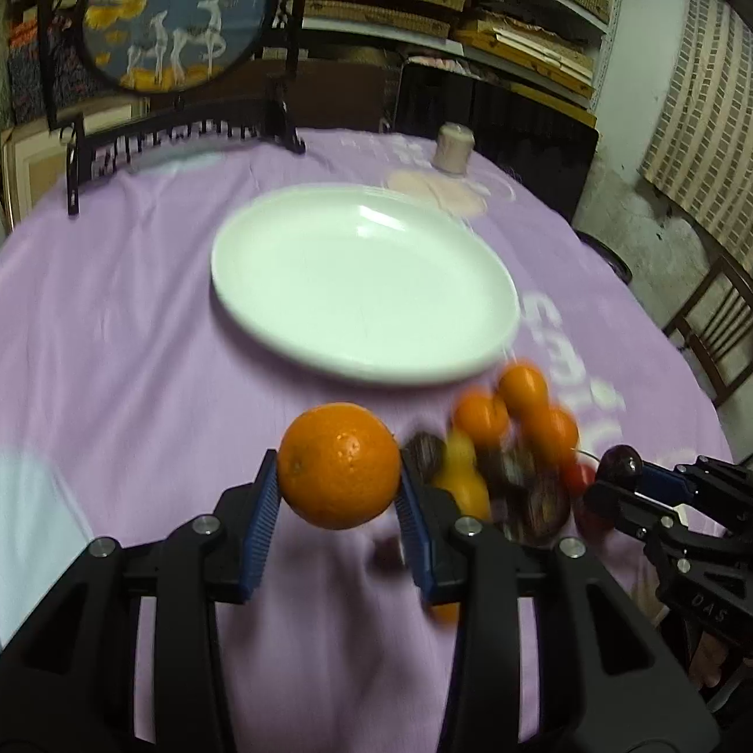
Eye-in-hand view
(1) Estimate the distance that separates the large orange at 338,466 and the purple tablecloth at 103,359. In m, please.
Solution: Roughly 0.209 m.
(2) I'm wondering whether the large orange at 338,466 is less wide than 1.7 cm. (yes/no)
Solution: no
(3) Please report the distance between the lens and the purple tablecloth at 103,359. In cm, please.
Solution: I'd estimate 21.8 cm.
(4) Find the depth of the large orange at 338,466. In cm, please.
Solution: The depth is 9.8 cm.
